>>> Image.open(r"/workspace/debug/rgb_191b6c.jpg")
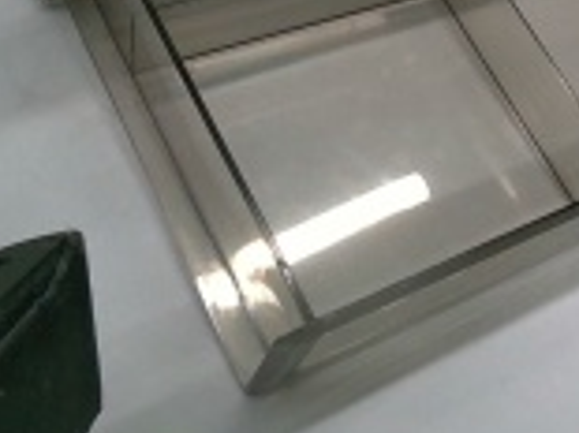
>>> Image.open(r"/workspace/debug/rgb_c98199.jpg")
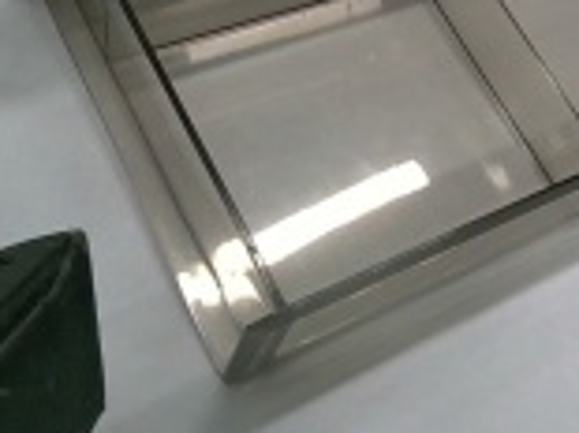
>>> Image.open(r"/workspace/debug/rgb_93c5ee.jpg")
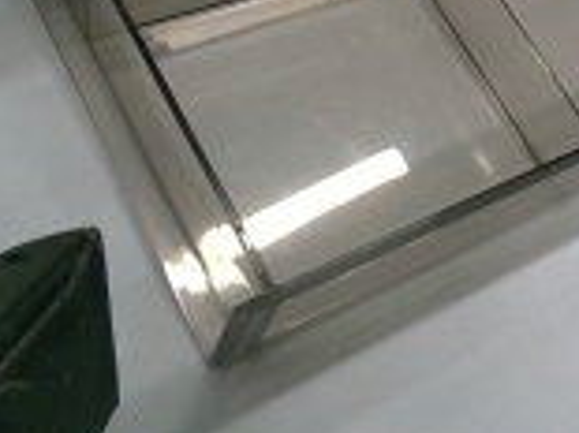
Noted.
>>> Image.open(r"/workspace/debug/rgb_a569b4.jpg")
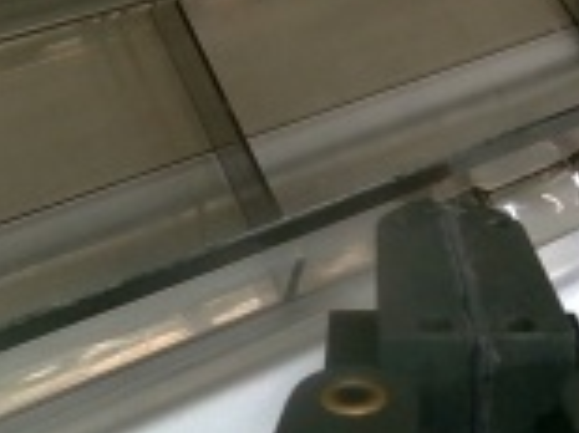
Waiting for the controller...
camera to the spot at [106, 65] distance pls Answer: About 13.5 centimeters
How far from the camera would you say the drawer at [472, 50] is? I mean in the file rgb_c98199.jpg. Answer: About 17.9 centimeters
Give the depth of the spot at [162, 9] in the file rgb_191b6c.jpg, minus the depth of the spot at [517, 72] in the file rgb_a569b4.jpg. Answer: 2.5 centimeters
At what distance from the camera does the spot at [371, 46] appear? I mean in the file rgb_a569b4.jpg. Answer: About 14.3 centimeters
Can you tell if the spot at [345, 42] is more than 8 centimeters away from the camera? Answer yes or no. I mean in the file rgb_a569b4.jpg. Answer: Yes
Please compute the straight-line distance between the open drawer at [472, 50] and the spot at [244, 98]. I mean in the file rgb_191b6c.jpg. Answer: About 5.5 centimeters
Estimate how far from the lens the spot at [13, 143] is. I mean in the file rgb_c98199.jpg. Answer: About 15.0 centimeters
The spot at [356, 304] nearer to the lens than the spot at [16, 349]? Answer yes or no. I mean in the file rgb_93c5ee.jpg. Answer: No
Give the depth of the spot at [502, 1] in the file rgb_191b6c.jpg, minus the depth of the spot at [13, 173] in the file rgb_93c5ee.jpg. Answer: 4.6 centimeters
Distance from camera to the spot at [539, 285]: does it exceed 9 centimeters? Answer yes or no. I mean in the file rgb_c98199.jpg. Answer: Yes
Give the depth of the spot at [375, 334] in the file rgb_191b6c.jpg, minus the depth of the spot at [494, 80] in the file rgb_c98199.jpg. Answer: -3.1 centimeters
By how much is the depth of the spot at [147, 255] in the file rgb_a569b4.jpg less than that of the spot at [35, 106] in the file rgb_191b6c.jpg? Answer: 2.9 centimeters
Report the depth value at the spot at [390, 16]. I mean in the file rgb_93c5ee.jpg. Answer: About 17.5 centimeters
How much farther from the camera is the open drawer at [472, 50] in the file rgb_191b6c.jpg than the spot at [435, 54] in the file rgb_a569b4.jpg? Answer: 3.6 centimeters
